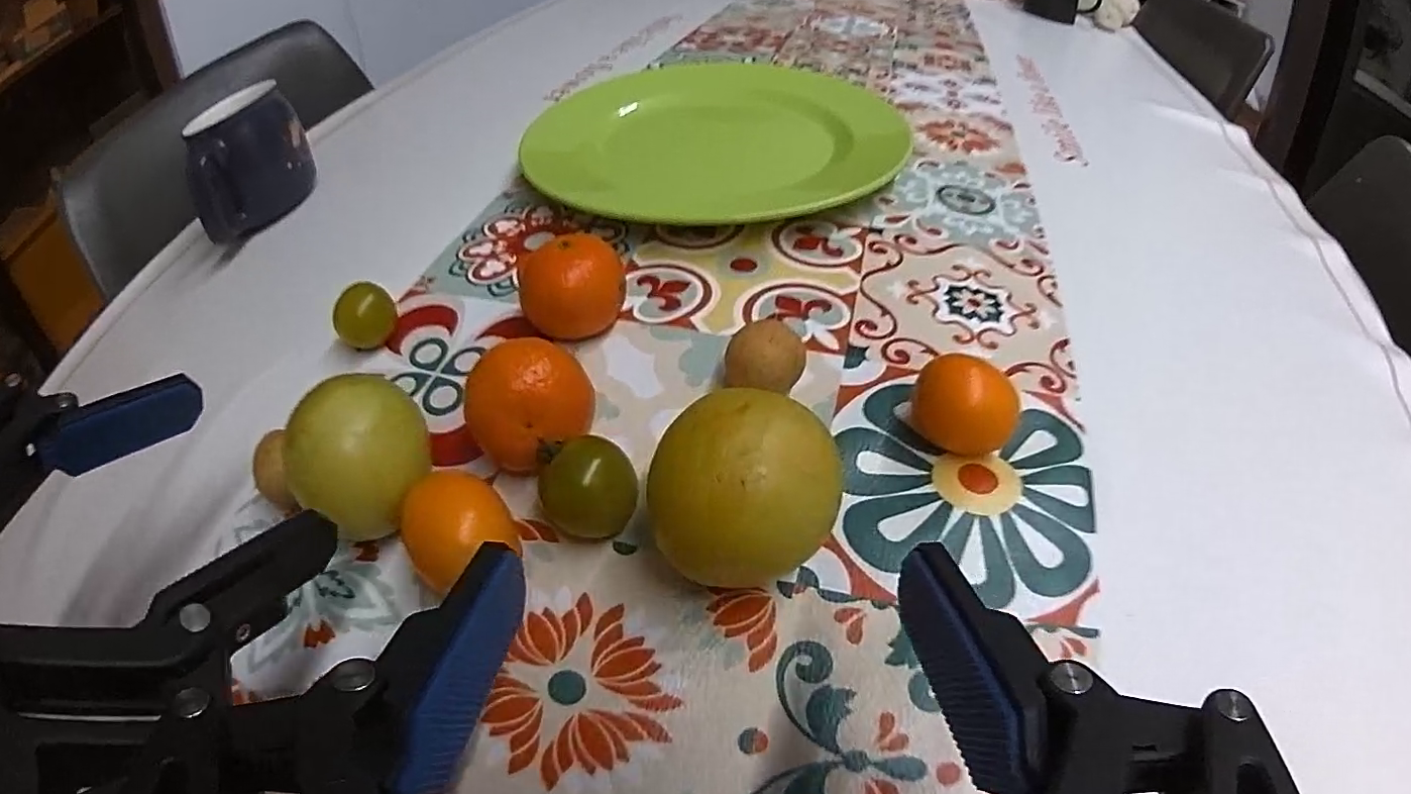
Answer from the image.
If your eyes travel up the frame, which of the fruit at pixel (744, 479) or the dark blue mug is the final one they meet?
[A] the fruit
[B] the dark blue mug
Answer: [B] the dark blue mug
Suppose the image is rotated 180 degrees. Which of the fruit at pixel (744, 479) or the dark blue mug would end up nearer the bottom edge?
[A] the fruit
[B] the dark blue mug
Answer: [B] the dark blue mug
If the lens is focused on the fruit at pixel (744, 479), should I tell the photographer to turn the focus nearer or farther to sharpen the dark blue mug?
[A] nearer
[B] farther
Answer: [B] farther
If this photo were printed on thin paper and viewed from the back against a light, which side would the dark blue mug be on, right or left?
[A] right
[B] left
Answer: [A] right
From the camera's view, which side of the dark blue mug should you push, right or left, to slide it toward the fruit at pixel (744, 479)?
[A] left
[B] right
Answer: [A] left
